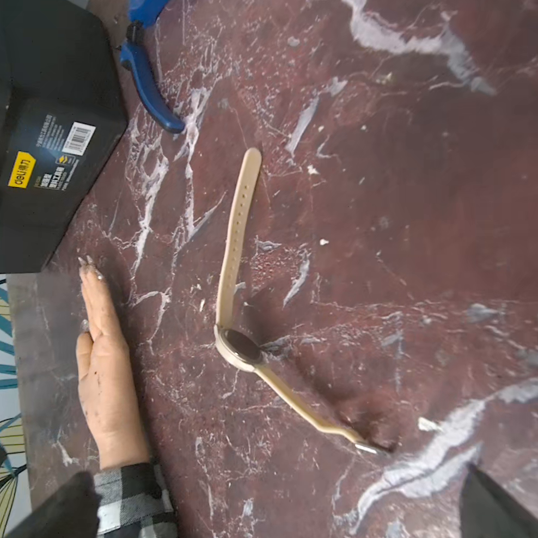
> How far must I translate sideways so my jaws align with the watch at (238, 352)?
left by 2.4 cm
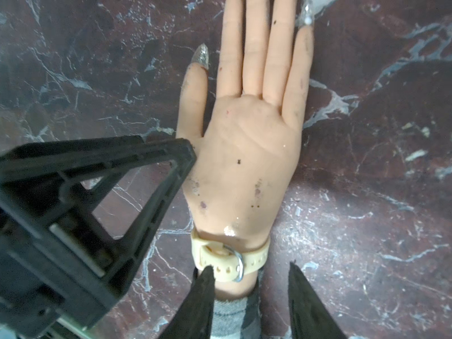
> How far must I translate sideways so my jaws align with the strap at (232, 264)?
left by 1.2 cm
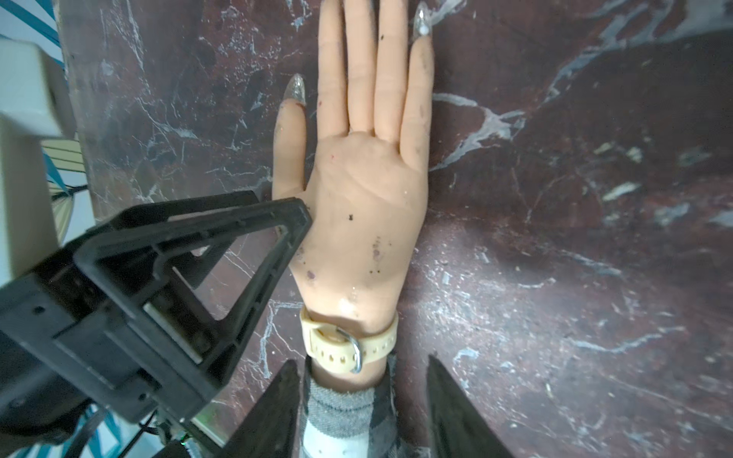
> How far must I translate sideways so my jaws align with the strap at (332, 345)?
left by 1.5 cm
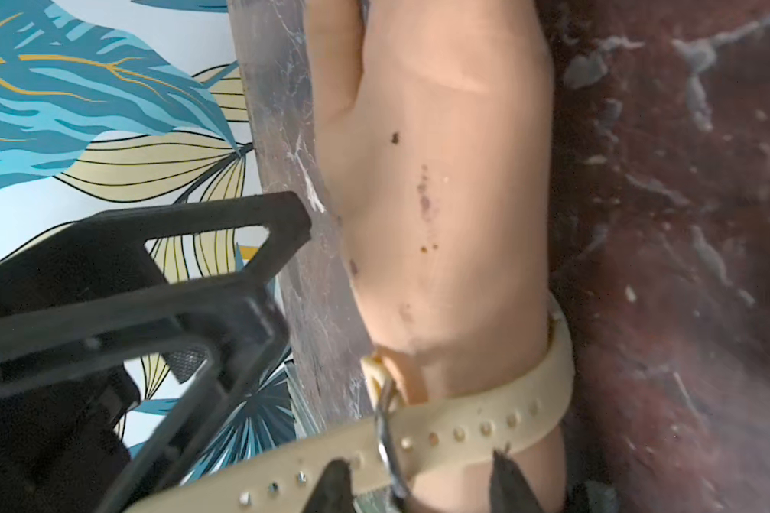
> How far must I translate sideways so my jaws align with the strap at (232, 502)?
left by 3.6 cm
